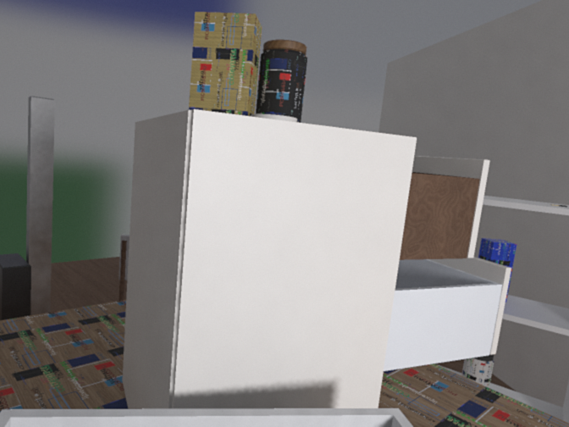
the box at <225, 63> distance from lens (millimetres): 646
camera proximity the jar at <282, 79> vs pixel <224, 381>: pixel <224, 381>
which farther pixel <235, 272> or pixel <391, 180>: pixel <391, 180>
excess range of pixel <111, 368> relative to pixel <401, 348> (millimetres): 229
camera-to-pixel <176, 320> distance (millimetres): 454
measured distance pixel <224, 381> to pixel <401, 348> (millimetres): 288
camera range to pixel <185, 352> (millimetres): 458
